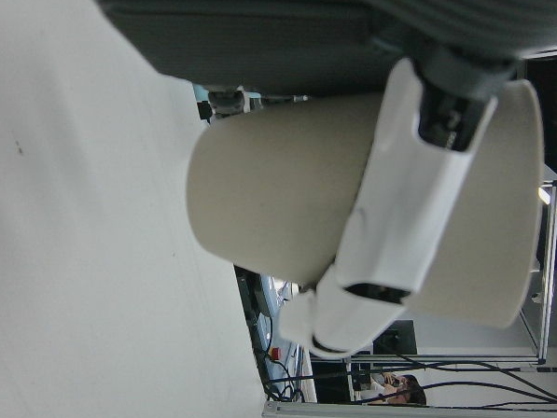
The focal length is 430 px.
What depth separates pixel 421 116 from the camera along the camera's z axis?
0.277 ft

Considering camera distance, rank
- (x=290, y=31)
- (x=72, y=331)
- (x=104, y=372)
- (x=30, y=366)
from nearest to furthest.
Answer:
(x=290, y=31), (x=30, y=366), (x=72, y=331), (x=104, y=372)

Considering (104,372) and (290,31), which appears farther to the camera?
(104,372)

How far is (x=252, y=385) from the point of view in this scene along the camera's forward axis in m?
0.725

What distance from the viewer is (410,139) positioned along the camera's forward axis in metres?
0.085

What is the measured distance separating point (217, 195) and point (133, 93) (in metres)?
0.350

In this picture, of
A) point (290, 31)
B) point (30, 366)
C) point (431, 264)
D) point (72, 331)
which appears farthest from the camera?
point (72, 331)

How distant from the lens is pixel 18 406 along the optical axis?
283 mm

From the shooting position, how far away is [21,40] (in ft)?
0.998

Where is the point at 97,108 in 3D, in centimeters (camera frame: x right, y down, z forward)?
(-16.0, -8.9, 38.0)

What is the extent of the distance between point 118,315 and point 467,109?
1.229 feet

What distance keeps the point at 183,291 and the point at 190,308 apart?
29 mm

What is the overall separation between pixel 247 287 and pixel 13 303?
1.711ft

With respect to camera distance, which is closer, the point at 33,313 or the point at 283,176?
the point at 283,176

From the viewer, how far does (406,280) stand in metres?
0.098

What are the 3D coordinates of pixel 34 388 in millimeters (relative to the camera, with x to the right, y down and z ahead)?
(-168, 124, 297)

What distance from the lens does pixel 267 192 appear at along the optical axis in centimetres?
12.5

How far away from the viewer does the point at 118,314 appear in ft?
1.278

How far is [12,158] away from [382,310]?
28.2cm

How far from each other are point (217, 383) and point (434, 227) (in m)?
0.565

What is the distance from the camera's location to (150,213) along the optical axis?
0.454 metres

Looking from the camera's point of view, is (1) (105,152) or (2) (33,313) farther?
(1) (105,152)

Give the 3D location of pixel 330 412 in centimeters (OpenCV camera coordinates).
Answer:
(9.1, 35.4, 75.3)
